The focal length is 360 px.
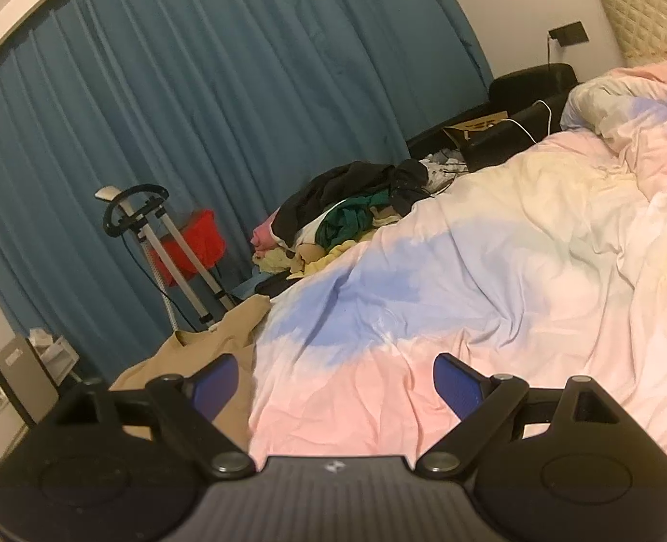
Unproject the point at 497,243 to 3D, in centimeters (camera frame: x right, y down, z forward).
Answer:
(22.0, -3.7, 44.6)

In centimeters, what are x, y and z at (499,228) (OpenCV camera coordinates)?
(23.5, -6.1, 46.7)

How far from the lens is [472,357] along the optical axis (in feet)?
1.09

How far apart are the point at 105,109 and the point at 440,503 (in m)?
1.93

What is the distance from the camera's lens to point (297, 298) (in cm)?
62.6

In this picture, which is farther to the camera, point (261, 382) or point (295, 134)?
point (295, 134)

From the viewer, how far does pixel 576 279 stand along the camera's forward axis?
31.8cm

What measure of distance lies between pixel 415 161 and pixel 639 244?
1.10 metres

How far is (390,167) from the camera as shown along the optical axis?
1290 millimetres

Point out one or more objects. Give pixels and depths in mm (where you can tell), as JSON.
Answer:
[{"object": "garment steamer stand", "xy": [156, 243], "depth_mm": 1093}, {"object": "teal curtain", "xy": [215, 118], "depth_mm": 1481}, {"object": "duvet", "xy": [499, 283], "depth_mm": 393}, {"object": "tan garment", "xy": [200, 354], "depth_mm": 603}, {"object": "quilted headboard", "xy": [658, 12]}]

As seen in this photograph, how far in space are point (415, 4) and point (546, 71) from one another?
2.567 feet

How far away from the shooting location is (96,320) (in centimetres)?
165.0

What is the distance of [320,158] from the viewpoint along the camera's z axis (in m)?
1.62

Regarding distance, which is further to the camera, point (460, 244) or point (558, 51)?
point (558, 51)

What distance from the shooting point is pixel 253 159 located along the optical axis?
1577mm

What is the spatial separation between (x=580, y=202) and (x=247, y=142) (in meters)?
1.45

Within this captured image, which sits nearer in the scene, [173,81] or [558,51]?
[558,51]

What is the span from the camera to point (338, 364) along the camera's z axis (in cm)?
43.8
